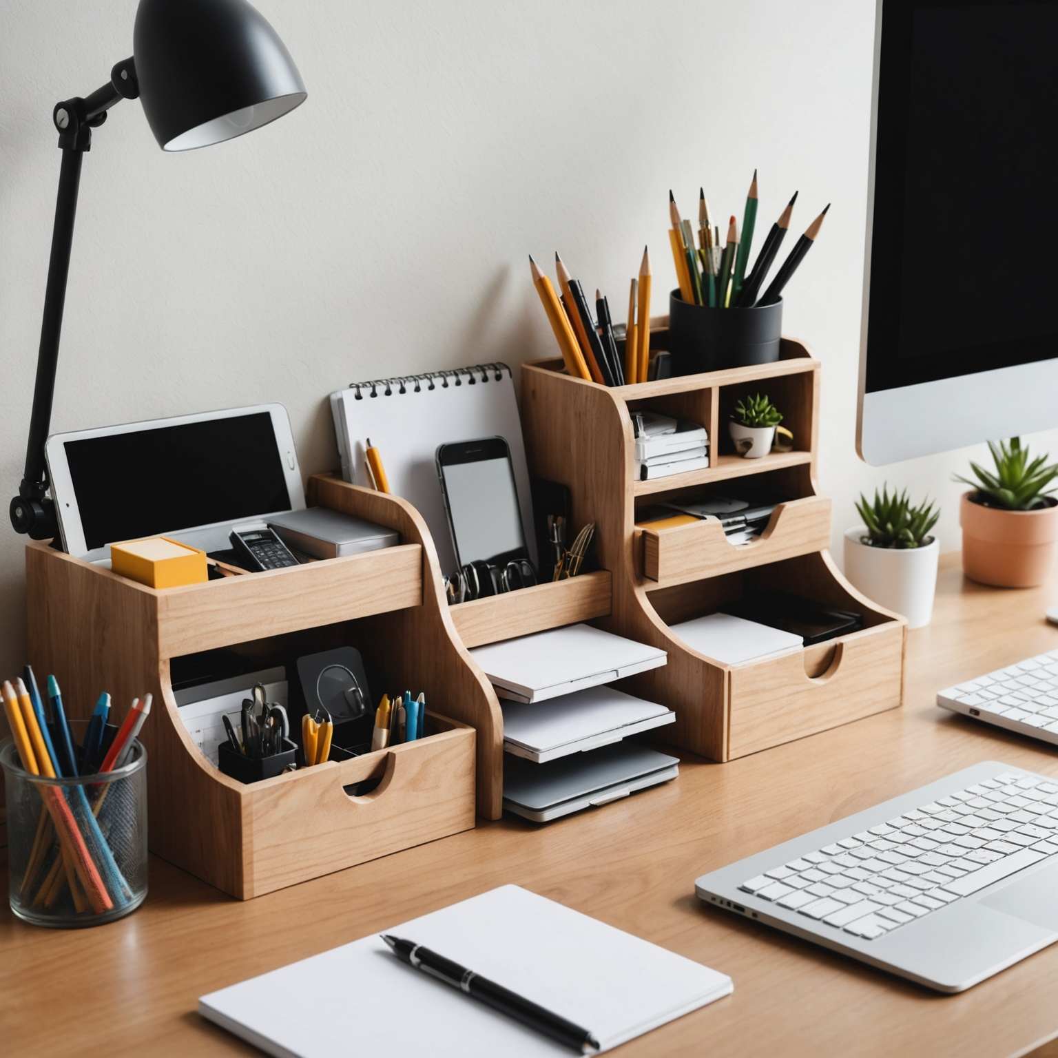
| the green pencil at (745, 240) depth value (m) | 1.81 |
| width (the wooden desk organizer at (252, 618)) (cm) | 29 |
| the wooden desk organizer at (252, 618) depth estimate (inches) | 61 |
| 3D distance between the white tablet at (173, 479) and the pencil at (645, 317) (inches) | 16 |
